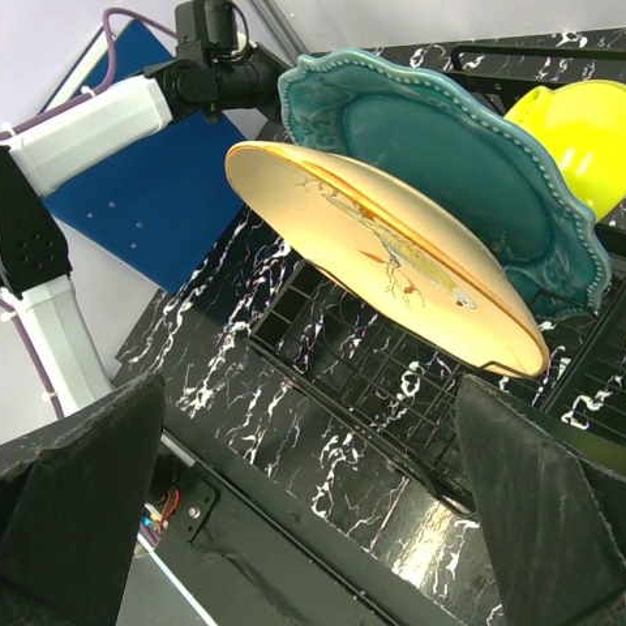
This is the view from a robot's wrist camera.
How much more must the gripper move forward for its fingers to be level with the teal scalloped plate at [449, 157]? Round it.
14 cm

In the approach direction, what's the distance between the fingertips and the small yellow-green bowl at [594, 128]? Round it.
17 cm

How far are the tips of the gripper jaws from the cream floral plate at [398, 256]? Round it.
16 cm

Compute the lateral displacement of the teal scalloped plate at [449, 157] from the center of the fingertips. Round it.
Right: 7 cm

